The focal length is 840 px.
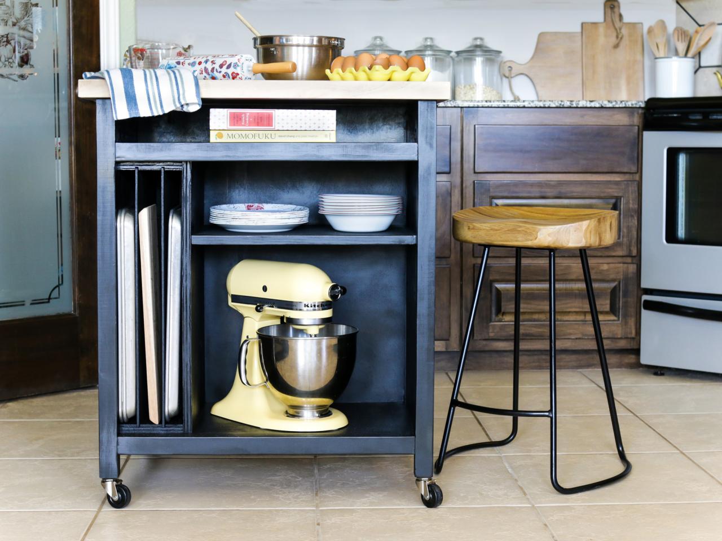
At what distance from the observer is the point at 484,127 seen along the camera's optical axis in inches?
121

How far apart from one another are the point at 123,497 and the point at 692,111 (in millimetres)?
2298

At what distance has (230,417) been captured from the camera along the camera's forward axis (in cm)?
198

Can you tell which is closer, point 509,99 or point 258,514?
point 258,514

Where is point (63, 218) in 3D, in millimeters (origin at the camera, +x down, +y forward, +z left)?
(-176, 2875, 1016)

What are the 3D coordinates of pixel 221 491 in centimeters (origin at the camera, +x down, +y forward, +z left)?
(51, 195, 32)

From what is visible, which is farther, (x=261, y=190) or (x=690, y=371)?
(x=690, y=371)

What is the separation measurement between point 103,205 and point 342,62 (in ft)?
1.97

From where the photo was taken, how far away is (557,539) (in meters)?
1.69

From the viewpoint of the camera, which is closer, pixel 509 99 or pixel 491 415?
pixel 491 415

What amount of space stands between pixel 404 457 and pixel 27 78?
1.75 metres

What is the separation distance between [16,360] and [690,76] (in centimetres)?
280

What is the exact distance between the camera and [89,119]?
9.43 ft

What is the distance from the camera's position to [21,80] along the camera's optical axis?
2764 mm

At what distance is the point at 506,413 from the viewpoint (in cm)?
194

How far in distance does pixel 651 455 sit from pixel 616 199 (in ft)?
3.98

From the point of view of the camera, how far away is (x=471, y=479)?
203cm

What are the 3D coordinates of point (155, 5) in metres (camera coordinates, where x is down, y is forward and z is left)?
(-1.12, 3.54, 0.86)

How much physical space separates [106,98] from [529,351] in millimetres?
2001

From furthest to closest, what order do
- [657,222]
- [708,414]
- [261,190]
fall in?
[657,222]
[708,414]
[261,190]

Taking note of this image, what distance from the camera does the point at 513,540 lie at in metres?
1.68

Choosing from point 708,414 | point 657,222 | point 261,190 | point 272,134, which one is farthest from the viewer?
point 657,222

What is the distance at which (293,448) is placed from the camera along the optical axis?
1.85m
